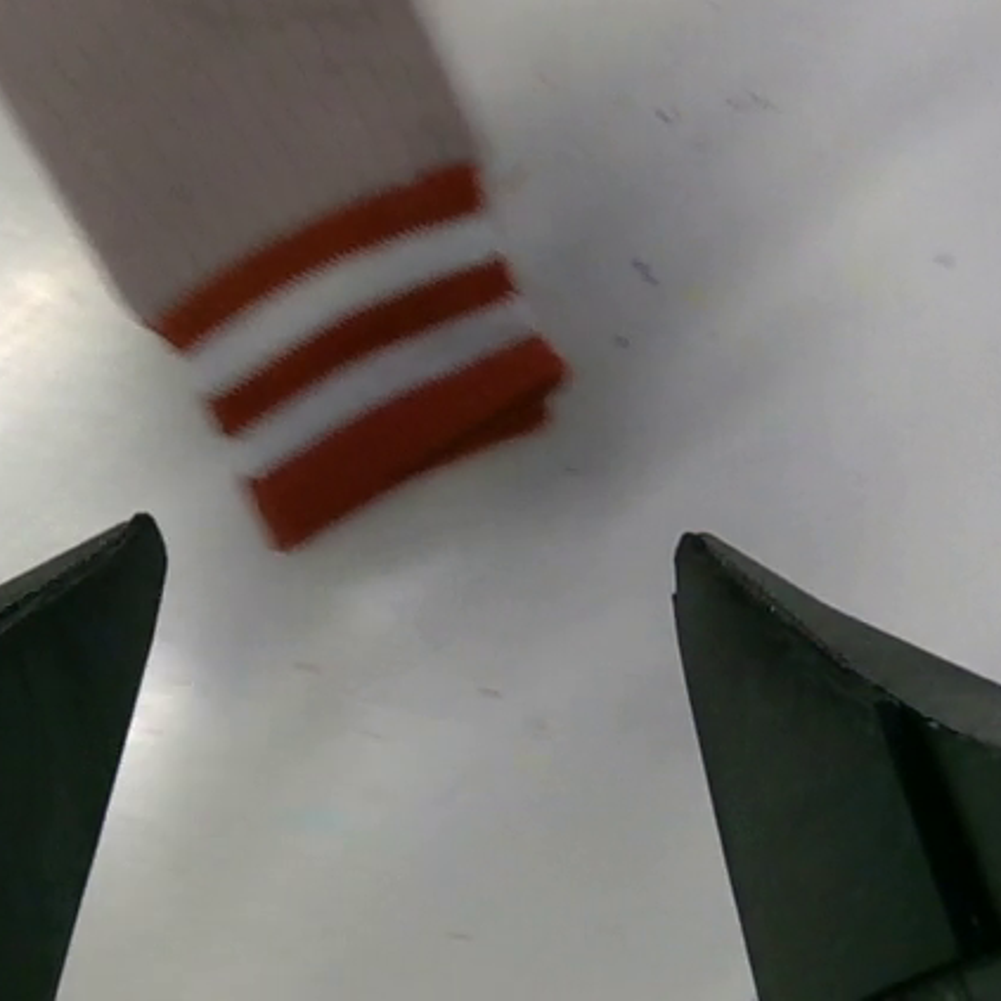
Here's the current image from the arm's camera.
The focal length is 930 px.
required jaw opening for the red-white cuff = 0.068 m
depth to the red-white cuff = 0.195 m
